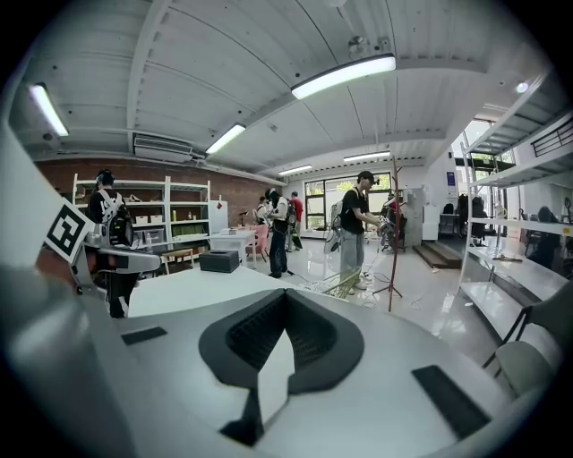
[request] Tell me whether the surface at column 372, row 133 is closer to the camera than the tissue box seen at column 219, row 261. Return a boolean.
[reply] false
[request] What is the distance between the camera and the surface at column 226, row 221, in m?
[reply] 3.527 m
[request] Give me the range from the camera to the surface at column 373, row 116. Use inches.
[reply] 75.2 in
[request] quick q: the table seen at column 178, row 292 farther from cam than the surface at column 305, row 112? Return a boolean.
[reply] false
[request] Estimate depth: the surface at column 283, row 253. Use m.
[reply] 2.375 m
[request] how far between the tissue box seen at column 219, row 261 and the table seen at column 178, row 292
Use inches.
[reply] 10.3 in
